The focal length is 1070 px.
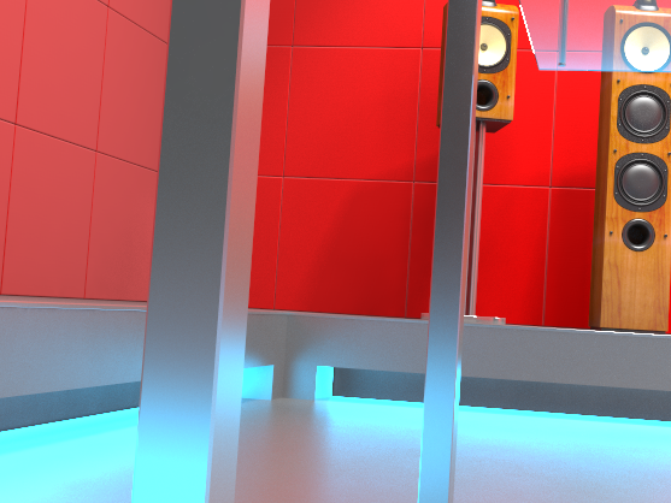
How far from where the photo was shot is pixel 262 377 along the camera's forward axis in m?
3.07

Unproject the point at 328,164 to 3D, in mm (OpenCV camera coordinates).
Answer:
(-25, -326, 3995)

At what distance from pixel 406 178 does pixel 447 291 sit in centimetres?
309

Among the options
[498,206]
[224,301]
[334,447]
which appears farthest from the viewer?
[498,206]

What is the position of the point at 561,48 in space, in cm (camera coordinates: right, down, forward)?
(17, -15, 78)

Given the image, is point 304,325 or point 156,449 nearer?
point 156,449

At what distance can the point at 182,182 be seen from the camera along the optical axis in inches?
13.3

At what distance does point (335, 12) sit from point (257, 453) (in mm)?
2420

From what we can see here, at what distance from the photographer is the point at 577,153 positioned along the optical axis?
3765mm

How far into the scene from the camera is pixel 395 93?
13.0 ft

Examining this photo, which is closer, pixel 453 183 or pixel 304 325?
pixel 453 183

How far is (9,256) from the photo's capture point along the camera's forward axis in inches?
126

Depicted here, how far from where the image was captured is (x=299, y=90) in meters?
4.04

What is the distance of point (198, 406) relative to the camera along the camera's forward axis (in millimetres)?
332

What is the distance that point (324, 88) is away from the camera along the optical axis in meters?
4.02

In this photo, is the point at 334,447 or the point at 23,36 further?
the point at 23,36

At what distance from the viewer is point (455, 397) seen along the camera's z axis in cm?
84

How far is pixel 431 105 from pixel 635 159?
959 mm

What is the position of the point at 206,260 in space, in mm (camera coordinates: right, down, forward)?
(-40, 3, 335)

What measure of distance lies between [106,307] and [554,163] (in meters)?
2.15

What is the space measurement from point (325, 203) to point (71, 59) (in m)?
1.04

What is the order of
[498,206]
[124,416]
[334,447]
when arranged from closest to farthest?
[334,447] < [124,416] < [498,206]

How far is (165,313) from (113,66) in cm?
357
